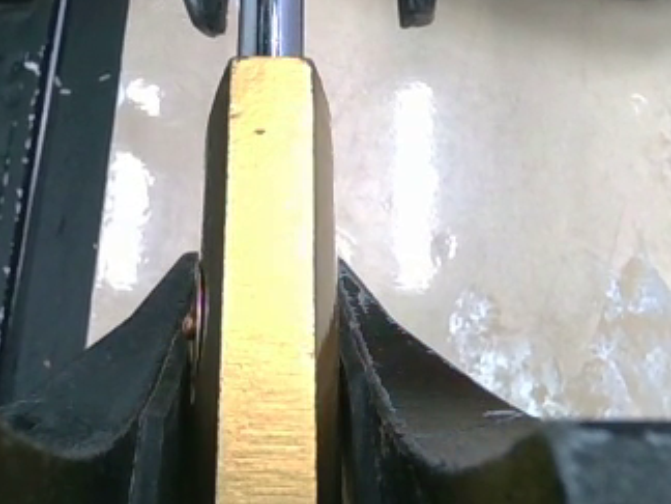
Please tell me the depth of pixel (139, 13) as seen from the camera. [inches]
17 inches from the camera.
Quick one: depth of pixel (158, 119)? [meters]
The depth is 0.42 meters.
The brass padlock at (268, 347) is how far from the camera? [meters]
About 0.09 meters.
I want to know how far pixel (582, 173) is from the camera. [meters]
About 0.42 meters.
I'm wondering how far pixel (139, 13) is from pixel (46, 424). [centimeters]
39 centimeters
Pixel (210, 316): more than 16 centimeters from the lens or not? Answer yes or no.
No.
